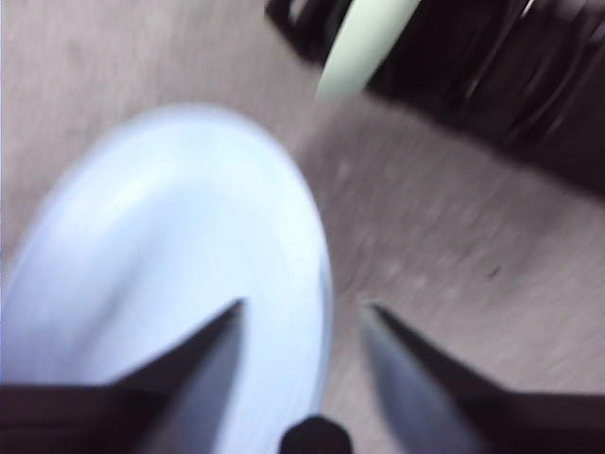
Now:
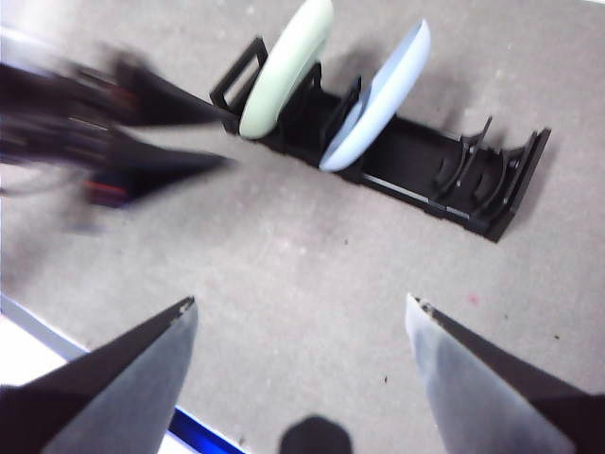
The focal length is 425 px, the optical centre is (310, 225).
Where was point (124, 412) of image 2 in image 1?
on the gripper
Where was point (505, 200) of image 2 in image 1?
out of view
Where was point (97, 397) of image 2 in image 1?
on the gripper
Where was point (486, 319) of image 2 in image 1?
out of view
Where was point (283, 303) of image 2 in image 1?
hidden
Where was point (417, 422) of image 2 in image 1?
out of view
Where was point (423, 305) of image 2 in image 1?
on the gripper
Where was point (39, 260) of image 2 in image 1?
hidden
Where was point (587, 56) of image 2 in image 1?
out of view
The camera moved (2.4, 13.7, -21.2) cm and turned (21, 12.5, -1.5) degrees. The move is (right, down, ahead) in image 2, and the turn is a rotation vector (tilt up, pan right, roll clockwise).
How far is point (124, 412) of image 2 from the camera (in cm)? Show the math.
In image 1: it moves with the camera, so can't triangulate
Depth ≈ 8.6 cm
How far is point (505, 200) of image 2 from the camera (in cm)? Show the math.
In image 1: out of view, so can't triangulate
Depth ≈ 44.3 cm
